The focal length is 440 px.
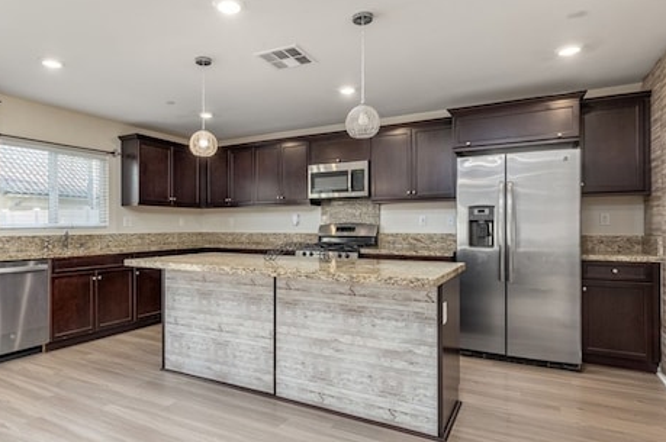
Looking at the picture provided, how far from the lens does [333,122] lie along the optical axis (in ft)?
18.3

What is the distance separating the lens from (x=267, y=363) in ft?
9.80

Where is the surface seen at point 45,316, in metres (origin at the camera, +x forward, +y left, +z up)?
(3.80, 2.68, -0.89)

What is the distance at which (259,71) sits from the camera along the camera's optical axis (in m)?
3.62

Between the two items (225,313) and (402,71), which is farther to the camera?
(402,71)

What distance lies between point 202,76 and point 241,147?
7.45 feet

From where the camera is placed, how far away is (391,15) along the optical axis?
2731 millimetres

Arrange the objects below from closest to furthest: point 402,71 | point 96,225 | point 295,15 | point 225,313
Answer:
point 295,15
point 225,313
point 402,71
point 96,225

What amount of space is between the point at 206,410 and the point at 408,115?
3.90m

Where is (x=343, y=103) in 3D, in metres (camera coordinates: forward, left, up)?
(4.68, -0.09, 1.24)

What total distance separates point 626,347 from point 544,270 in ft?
2.81

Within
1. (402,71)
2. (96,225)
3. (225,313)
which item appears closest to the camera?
(225,313)

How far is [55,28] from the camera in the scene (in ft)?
8.76

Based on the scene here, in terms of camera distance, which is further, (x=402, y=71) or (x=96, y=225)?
(x=96, y=225)

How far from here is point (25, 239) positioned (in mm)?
4103

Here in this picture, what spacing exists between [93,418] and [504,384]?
9.51ft

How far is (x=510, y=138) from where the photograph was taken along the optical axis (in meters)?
4.17

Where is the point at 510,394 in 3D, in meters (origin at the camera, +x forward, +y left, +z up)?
(3.22, -1.23, -1.23)

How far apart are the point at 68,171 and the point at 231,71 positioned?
7.93ft

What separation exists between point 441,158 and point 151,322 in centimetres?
381

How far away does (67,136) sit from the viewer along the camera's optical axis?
14.9 ft

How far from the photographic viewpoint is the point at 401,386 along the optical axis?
2580 millimetres

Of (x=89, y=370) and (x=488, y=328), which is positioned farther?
(x=488, y=328)
